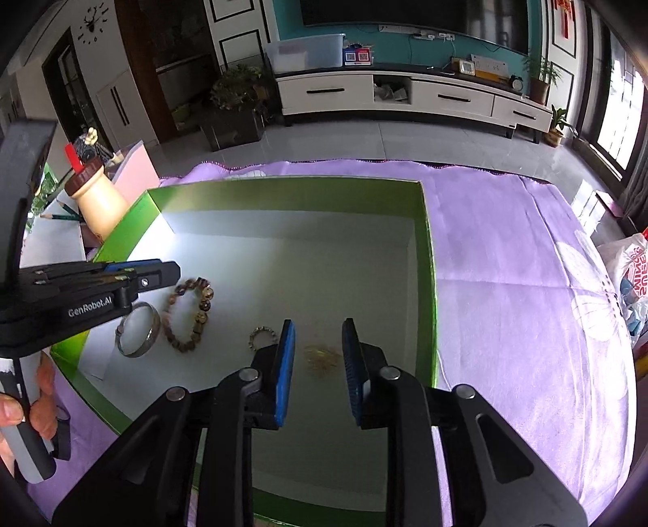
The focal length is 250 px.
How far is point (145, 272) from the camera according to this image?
137 mm

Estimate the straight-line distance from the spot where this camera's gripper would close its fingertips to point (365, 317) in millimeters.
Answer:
60

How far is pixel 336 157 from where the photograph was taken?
3.940ft

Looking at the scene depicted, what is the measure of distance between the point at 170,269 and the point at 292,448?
0.491ft

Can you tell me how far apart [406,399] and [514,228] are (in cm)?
26.1

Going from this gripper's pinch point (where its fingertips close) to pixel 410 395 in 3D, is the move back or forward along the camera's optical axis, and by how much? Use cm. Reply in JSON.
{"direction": "back", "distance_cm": 6.5}

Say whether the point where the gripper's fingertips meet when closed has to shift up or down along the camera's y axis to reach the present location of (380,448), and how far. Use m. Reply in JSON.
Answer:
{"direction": "down", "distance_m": 0.079}

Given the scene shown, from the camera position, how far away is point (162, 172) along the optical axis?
4.833 ft

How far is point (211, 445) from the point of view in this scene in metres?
0.044

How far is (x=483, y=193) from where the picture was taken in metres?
0.258

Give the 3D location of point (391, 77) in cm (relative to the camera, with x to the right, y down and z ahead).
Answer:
(45.3, -118.8, 122.3)

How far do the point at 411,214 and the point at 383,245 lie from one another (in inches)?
1.64

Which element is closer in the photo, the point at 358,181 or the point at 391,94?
the point at 358,181

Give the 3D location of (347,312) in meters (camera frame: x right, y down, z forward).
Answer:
(0.020, 0.037, 0.185)

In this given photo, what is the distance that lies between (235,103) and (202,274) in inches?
67.56

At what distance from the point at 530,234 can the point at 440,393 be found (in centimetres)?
25.7

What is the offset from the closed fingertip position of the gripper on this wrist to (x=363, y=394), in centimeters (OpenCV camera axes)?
(1.2, 0.5, -5.8)

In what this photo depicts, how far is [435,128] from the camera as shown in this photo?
1.350 meters

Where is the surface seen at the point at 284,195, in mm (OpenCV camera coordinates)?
(-29, -55, 196)

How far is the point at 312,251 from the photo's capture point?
22.4 cm

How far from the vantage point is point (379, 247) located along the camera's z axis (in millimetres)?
214

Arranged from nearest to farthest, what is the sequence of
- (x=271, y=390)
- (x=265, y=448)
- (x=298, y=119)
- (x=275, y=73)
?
(x=271, y=390), (x=265, y=448), (x=275, y=73), (x=298, y=119)

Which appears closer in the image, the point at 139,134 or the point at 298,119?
the point at 298,119

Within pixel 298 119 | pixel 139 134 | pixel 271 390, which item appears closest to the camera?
pixel 271 390

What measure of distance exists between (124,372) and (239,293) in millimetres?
147

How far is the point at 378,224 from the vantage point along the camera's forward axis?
0.198 meters
